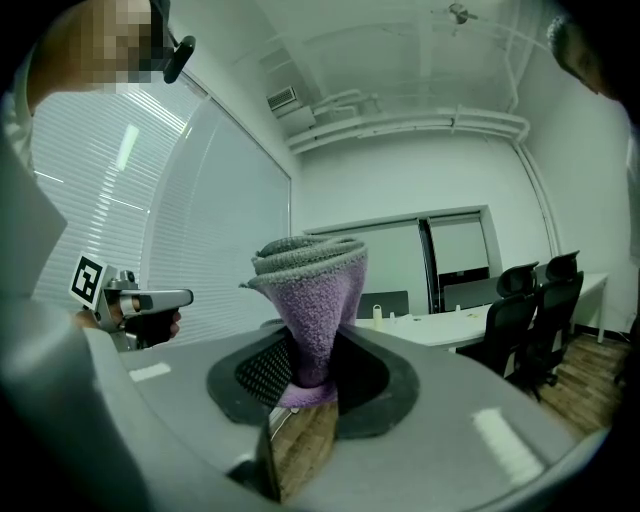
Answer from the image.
Pixel (376, 264) farther than pixel (254, 294) by? Use a full sentence.
=> The range offset of pixel (376, 264) beyond pixel (254, 294) is 1.9 ft.
What's the distance to pixel (306, 317) from the camera position? Use a full sentence.
=> Relative to the camera, pixel (306, 317) sits at a depth of 0.3 ft.
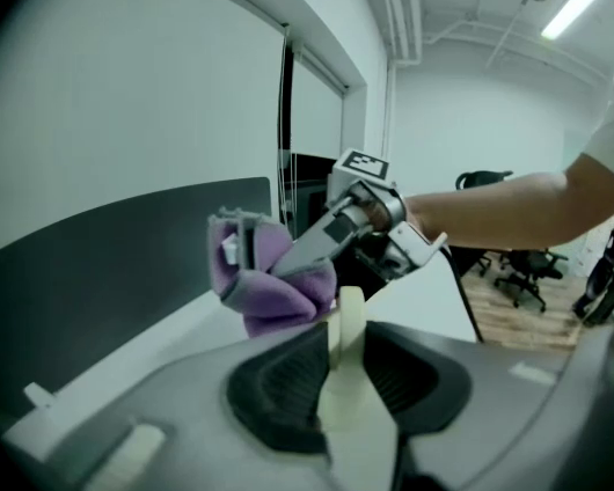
Pixel (367, 87) farther than pixel (178, 180) by? Use a full sentence.
=> The range offset of pixel (367, 87) beyond pixel (178, 180) is 2.0 ft.
What's the distance to pixel (395, 251) from the camera position? Use a full sentence.
=> Relative to the camera, pixel (395, 251) sits at a depth of 0.5 ft.
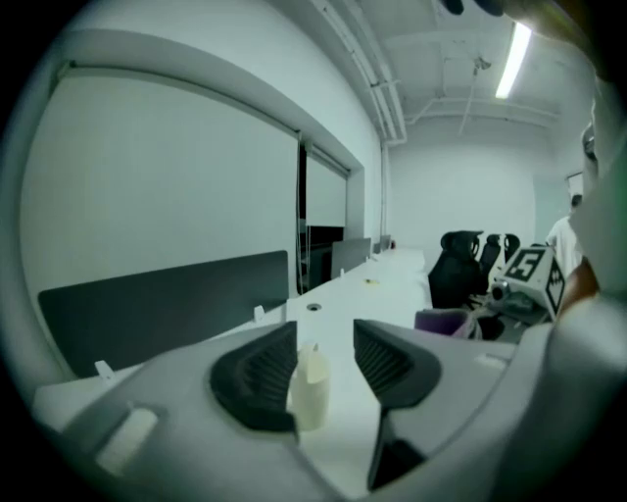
Pixel (366, 253) farther than pixel (245, 257) by? Use a full sentence.
=> The range offset of pixel (366, 253) beyond pixel (245, 257) is 3.4 ft.
What's the distance to pixel (362, 245) from the camera position? Use a full sentence.
=> Relative to the camera, pixel (362, 245) sits at a depth of 4.4 ft.
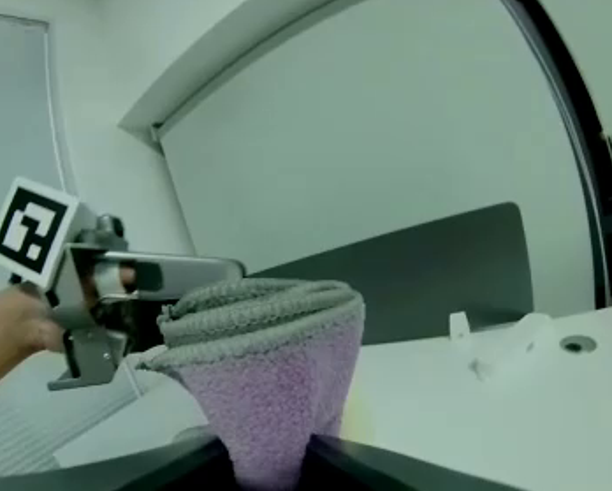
Pixel (470, 168) farther than pixel (220, 329) by? Use a full sentence.
=> The range offset of pixel (470, 168) beyond pixel (220, 329) is 1.9 ft.
What's the distance to pixel (329, 138) from the camera position? Use a full sentence.
=> Relative to the camera, pixel (329, 138) sits at a depth of 2.6 ft.
